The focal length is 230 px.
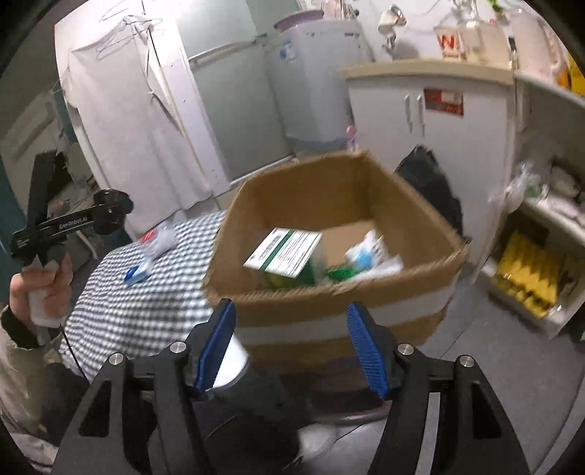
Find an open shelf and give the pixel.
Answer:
[530, 278]

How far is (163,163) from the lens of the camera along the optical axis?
41.37 inches

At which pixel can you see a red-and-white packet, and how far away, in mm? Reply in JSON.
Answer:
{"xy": [157, 238], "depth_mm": 443}

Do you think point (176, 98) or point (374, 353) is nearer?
point (374, 353)

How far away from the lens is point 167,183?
1135mm

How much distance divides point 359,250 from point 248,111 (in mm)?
1271

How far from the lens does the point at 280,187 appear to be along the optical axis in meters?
0.39

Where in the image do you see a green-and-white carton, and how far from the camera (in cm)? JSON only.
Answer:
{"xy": [285, 252], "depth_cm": 28.0}

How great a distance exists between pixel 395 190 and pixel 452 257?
0.504 ft

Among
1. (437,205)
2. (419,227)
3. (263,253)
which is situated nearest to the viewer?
(419,227)

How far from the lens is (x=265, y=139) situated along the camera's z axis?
1.35m

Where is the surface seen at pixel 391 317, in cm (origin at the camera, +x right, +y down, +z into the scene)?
(8.3, 6.0, 17.1)

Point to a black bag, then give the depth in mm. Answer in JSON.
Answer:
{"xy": [431, 183], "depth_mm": 585}

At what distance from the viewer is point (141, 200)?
3.550 ft

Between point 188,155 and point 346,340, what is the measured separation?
1.28 m

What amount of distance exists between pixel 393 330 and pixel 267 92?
1.46 metres

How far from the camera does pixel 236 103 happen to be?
1.15 meters

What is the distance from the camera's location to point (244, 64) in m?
1.02

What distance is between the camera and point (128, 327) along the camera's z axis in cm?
31.7

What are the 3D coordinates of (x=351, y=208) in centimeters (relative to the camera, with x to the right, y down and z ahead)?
(11.3, -7.2, 42.1)

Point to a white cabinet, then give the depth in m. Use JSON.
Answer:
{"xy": [439, 121], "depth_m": 0.530}

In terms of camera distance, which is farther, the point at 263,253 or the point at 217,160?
the point at 217,160
